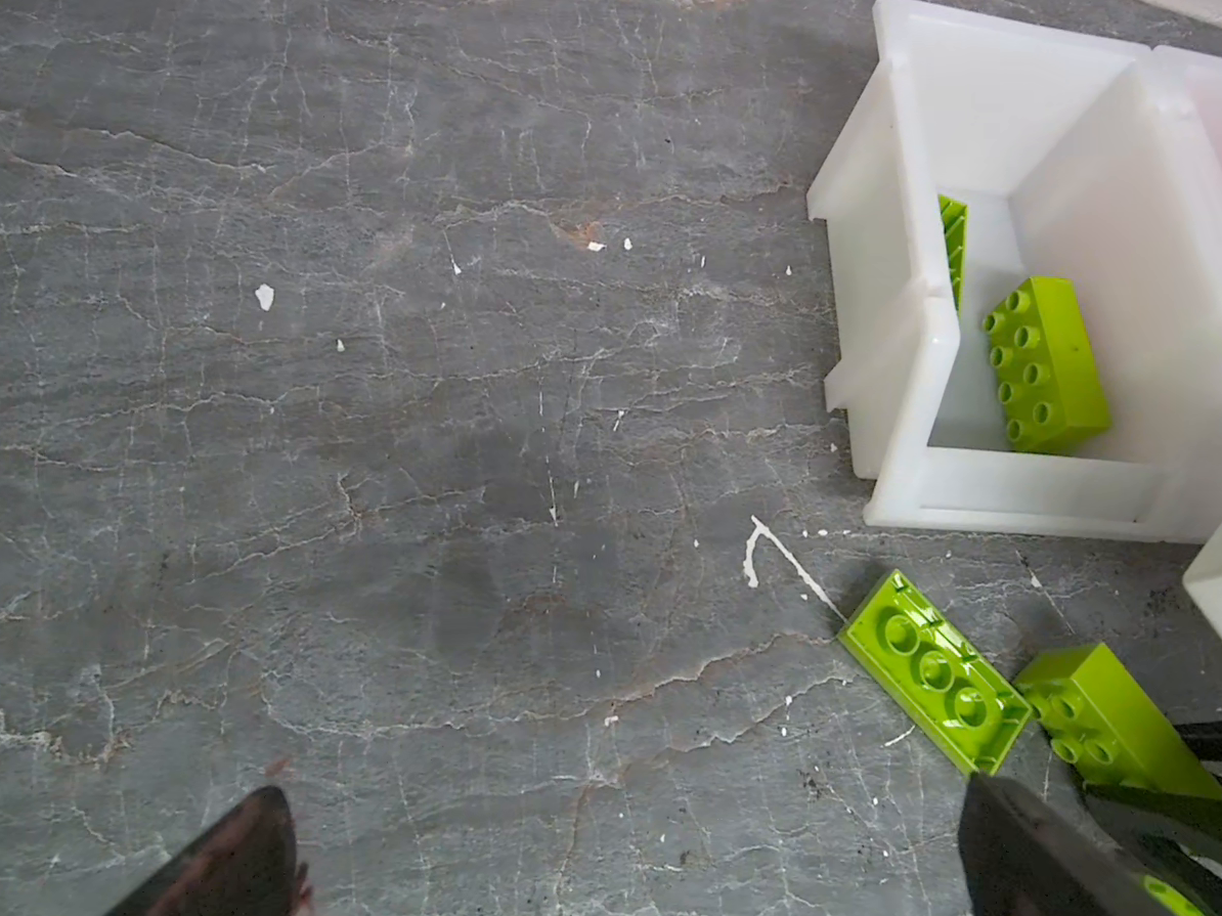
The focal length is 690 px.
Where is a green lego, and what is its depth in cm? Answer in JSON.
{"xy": [970, 711], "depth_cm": 24.1}
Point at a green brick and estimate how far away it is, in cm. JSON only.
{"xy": [1114, 737], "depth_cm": 22.5}
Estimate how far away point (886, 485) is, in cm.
23.3
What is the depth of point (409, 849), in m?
0.206
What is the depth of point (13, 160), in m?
0.262
